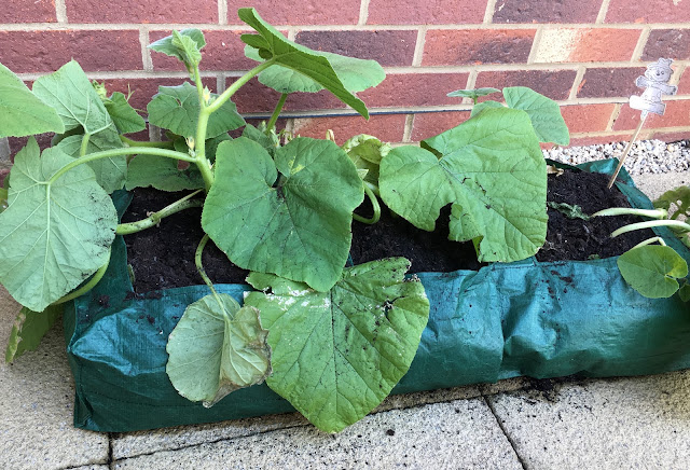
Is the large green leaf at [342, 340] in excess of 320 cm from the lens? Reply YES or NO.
NO
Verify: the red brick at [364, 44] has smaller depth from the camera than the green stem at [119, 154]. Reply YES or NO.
NO
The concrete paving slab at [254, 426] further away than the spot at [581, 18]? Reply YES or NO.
NO
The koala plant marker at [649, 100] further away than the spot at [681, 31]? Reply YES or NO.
NO
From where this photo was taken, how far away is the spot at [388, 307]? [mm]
1286 mm
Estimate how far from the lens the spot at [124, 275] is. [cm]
129.3 cm
